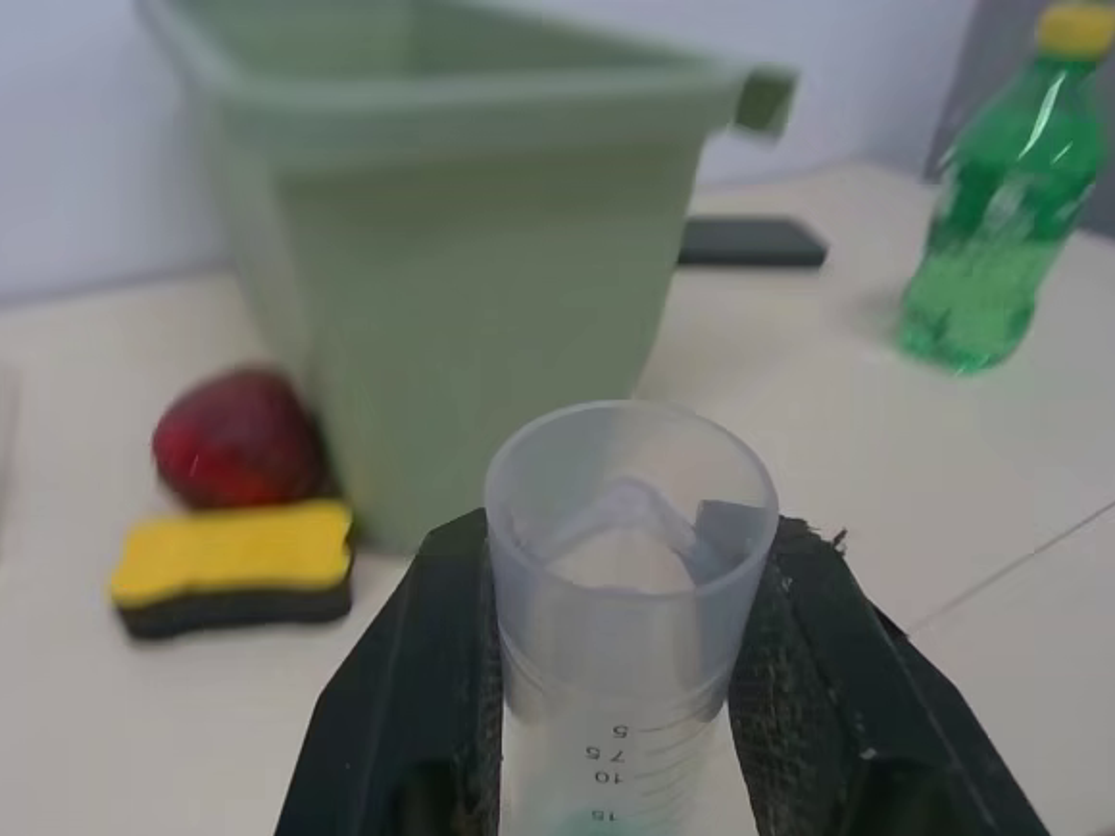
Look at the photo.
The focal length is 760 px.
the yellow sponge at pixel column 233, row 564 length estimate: 7.1 centimetres
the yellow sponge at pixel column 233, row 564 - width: 3.7 centimetres
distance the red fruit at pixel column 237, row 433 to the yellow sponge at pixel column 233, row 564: 4.4 centimetres
